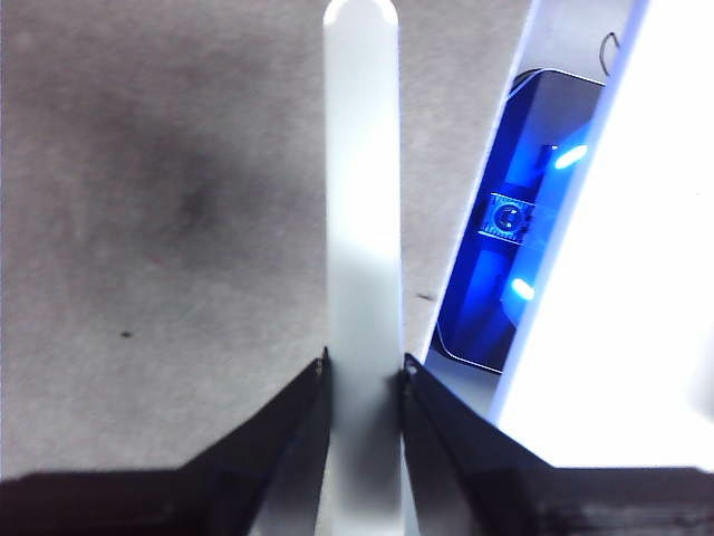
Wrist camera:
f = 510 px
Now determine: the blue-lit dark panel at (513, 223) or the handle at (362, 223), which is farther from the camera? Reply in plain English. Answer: The blue-lit dark panel is further.
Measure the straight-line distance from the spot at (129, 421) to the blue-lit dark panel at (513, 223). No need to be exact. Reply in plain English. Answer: Close to 0.77 metres.
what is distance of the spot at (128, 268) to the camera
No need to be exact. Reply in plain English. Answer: 0.27 metres.
